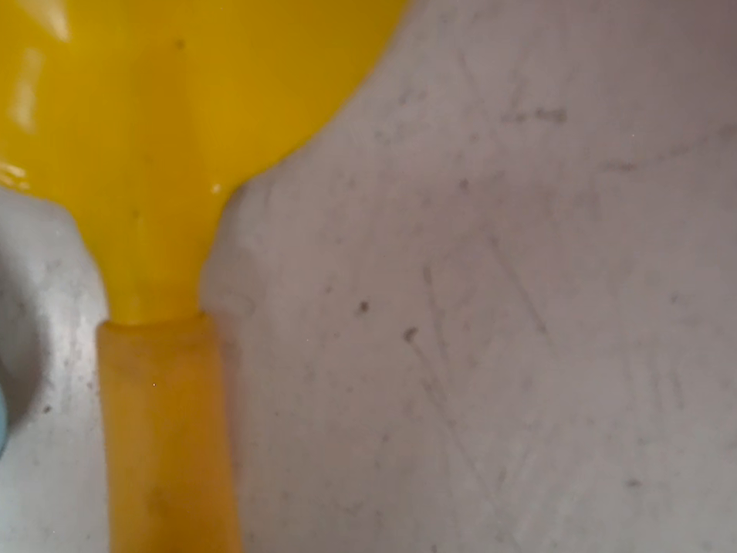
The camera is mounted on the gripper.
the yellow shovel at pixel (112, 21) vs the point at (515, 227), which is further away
point at (515, 227)
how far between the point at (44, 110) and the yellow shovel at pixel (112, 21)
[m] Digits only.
0.012
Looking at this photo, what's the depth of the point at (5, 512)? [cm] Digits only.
8.1
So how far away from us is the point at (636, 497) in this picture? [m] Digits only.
0.098
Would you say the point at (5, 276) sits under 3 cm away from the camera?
No.
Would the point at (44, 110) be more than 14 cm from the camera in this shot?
No.
